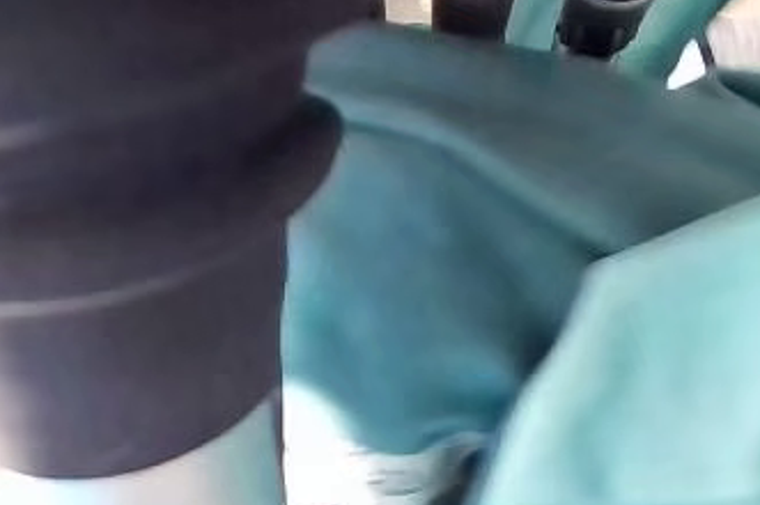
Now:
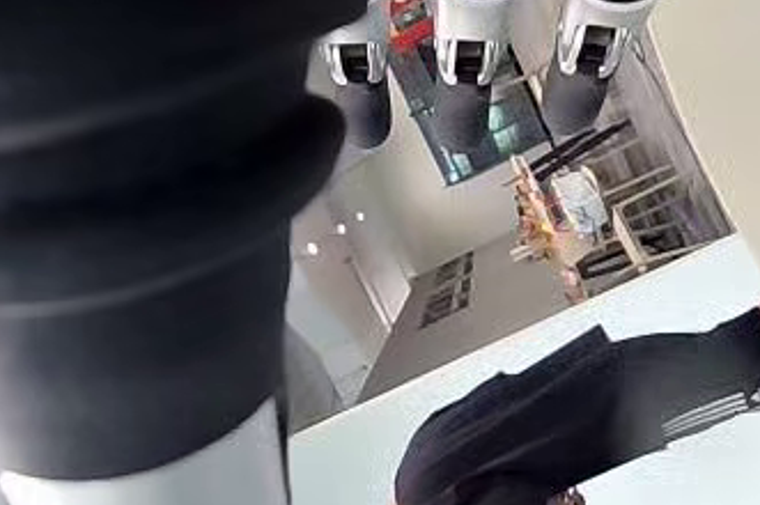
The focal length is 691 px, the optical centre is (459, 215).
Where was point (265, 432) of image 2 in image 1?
on the gripper
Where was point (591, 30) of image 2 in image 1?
on the gripper
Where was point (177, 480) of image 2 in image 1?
on the gripper
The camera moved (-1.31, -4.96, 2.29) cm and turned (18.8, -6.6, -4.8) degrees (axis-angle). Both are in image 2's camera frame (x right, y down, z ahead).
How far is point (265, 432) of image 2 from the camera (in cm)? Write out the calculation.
Match in image 1: it moves with the camera, so can't triangulate
Depth ~ 6.7 cm
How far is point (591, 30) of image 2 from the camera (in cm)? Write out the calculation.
Match in image 1: it moves with the camera, so can't triangulate
Depth ~ 14.7 cm
